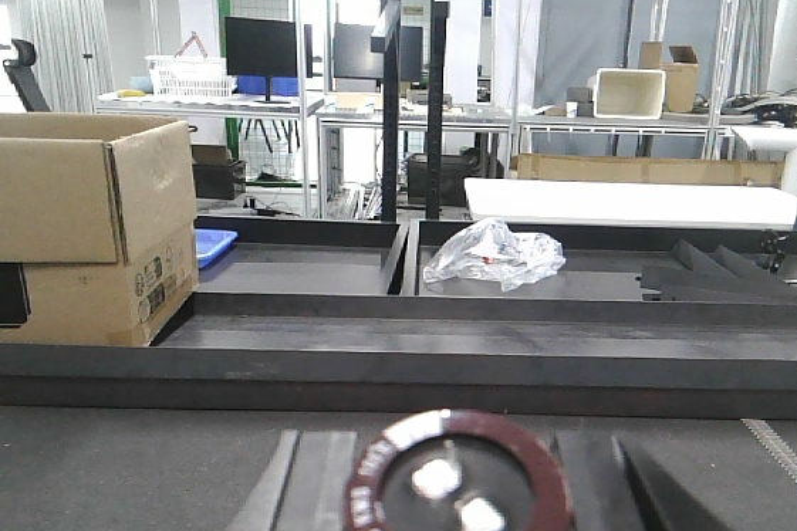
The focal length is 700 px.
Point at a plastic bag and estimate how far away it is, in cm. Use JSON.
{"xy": [485, 252], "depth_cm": 151.0}
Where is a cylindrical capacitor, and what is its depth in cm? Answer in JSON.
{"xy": [459, 521], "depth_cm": 8.0}
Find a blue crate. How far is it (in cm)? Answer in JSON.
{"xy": [213, 243], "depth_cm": 162.4}
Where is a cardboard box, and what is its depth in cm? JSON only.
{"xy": [95, 188], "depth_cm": 73.3}
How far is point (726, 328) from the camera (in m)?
1.053
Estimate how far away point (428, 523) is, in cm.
8.0
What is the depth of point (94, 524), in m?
0.606
